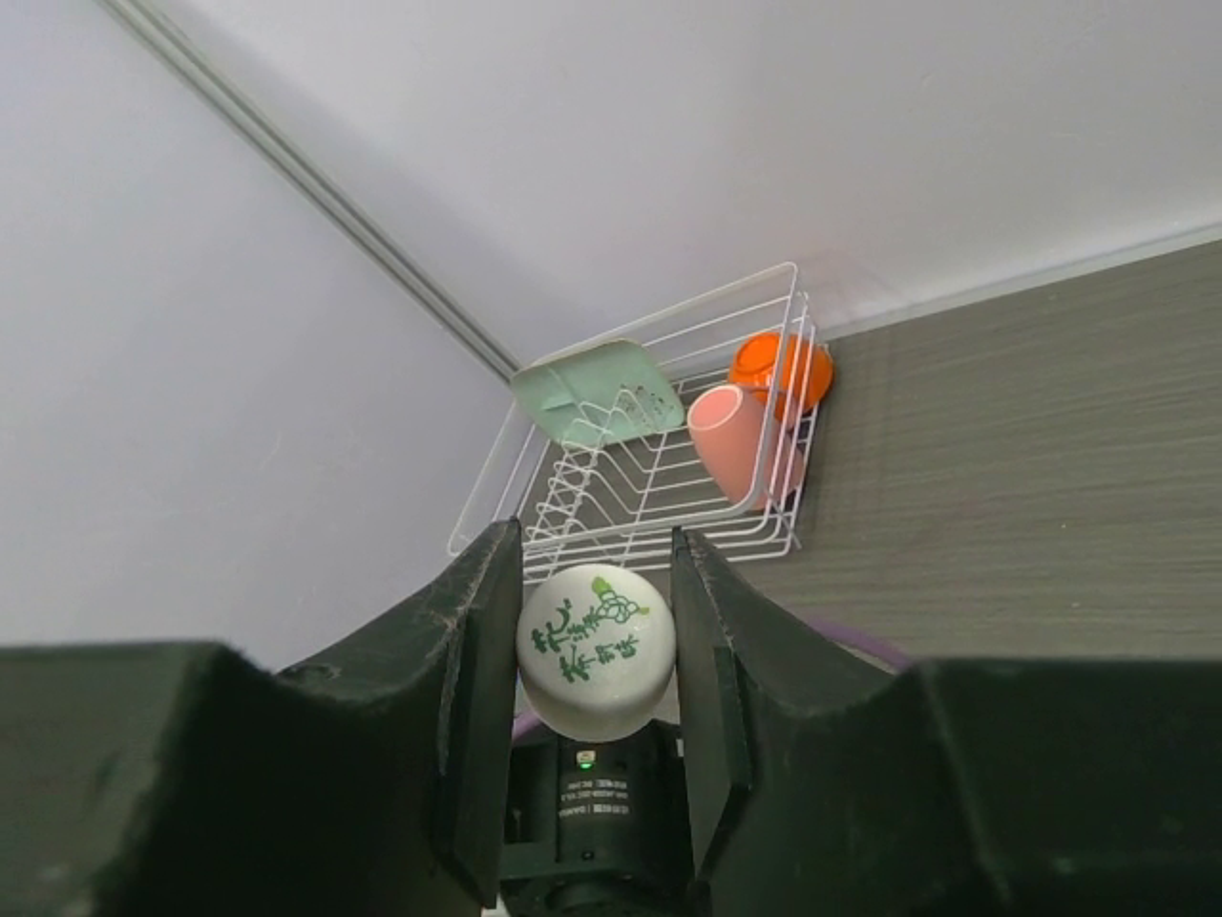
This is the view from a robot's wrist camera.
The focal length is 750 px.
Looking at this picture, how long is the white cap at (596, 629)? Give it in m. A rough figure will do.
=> 0.03m
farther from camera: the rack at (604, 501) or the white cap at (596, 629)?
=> the rack
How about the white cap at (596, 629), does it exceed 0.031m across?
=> no
